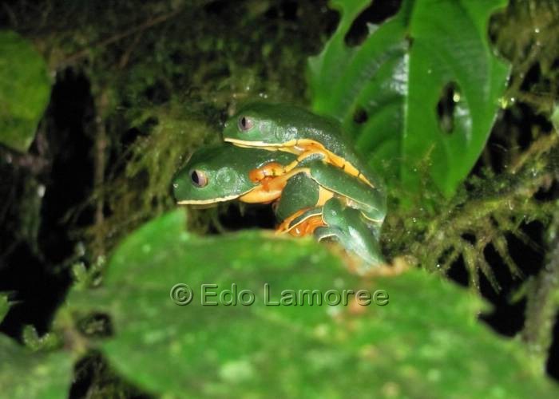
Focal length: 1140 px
Need the splendid leaf frog at (237, 183)'s length. [cm] Answer in JSON. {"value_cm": 6.8}
How wide does the splendid leaf frog at (237, 183) measure? [cm] Answer in JSON. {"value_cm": 2.5}
